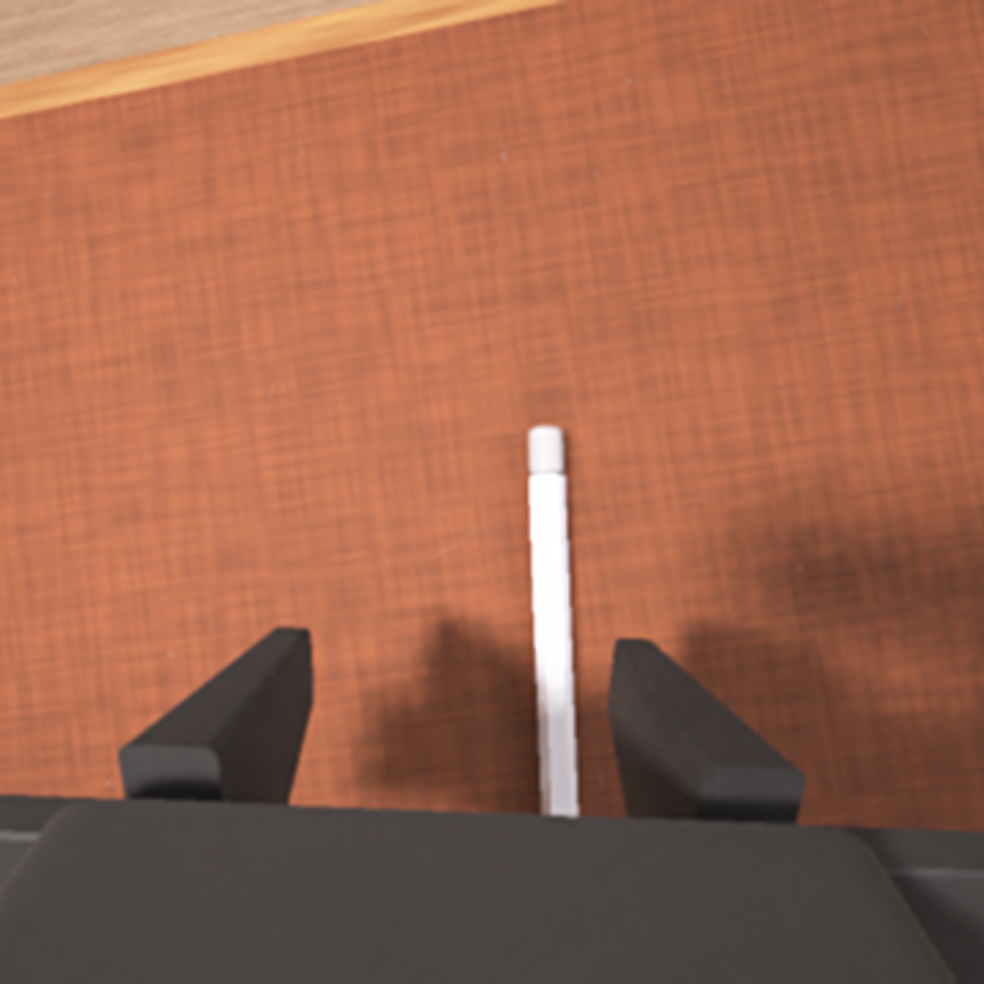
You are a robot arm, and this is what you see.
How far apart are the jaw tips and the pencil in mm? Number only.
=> 46
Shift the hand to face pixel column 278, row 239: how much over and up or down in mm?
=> left 48 and up 68
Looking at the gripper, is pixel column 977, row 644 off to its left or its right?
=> right
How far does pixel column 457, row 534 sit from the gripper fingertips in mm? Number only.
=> 55
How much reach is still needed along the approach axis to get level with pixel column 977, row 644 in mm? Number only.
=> 39
